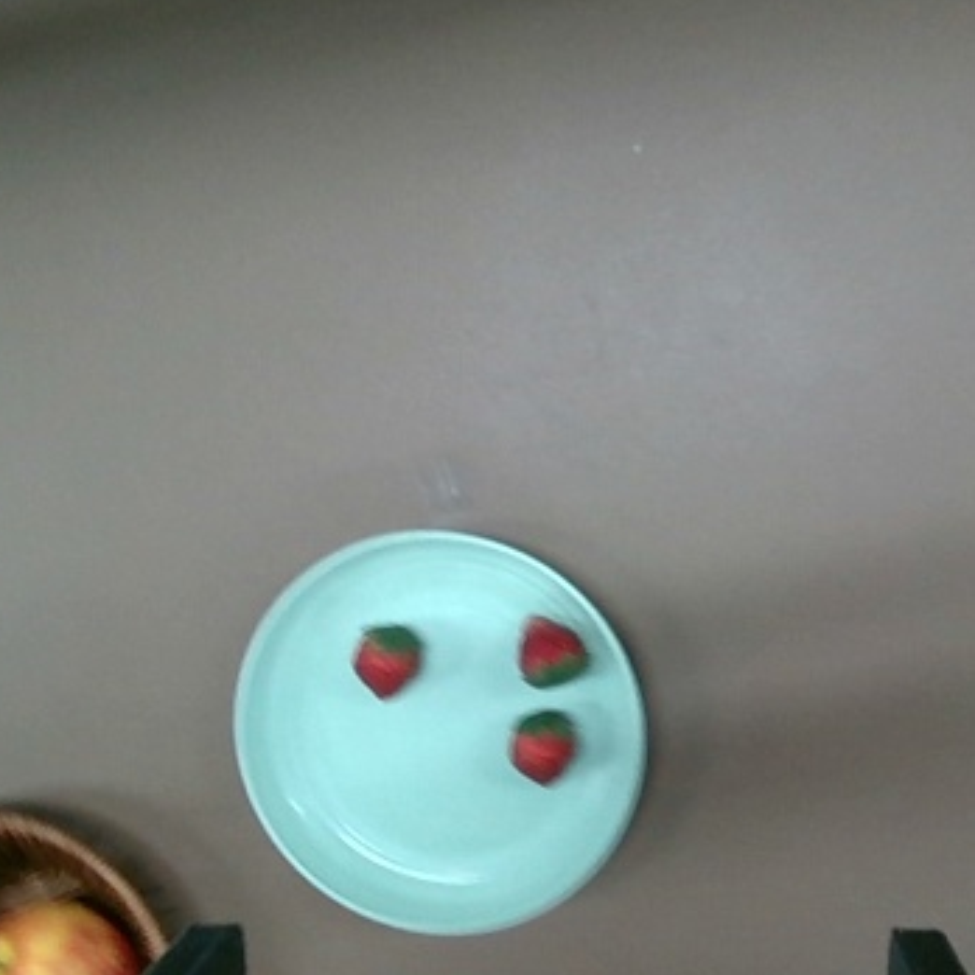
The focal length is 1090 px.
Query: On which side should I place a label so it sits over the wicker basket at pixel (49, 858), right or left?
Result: Left.
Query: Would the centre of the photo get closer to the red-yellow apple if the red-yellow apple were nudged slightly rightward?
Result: Yes.
